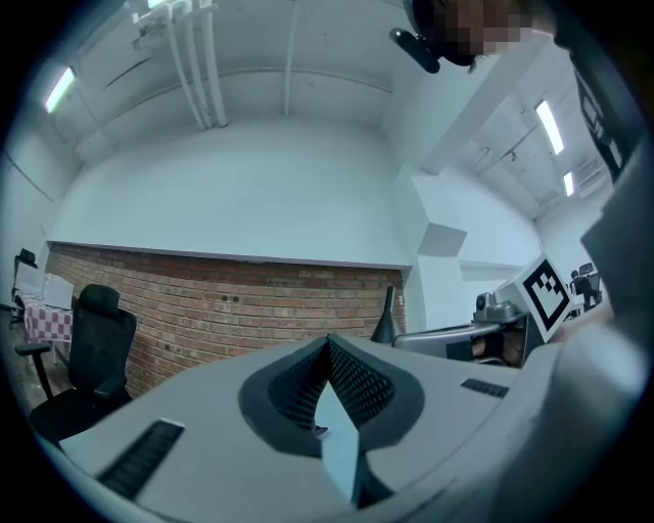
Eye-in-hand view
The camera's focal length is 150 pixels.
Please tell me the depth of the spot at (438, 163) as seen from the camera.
~0.899 metres

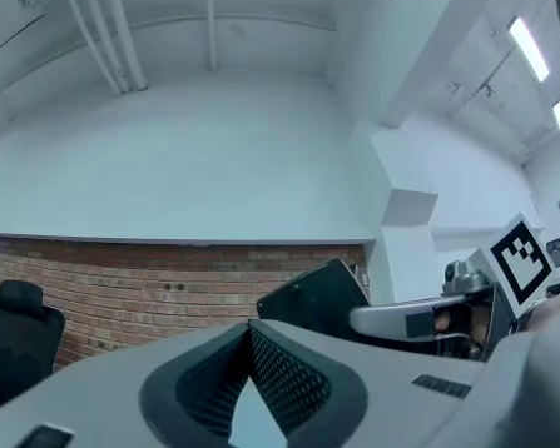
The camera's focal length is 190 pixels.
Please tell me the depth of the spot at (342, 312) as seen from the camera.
~0.183 metres

